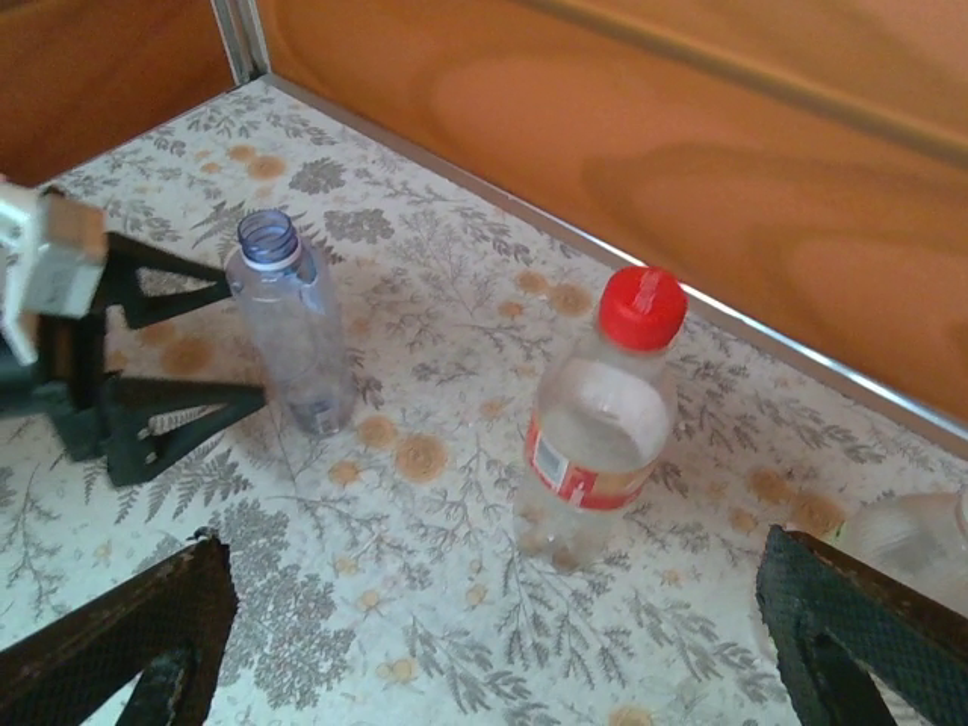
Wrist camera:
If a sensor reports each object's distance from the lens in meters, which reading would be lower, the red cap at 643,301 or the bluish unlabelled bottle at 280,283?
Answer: the red cap
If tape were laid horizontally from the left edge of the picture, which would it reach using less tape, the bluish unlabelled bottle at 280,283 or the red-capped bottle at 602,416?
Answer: the bluish unlabelled bottle
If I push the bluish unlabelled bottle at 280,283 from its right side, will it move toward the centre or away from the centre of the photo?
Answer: away from the centre
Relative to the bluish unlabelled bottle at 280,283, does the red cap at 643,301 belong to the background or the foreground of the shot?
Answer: the foreground
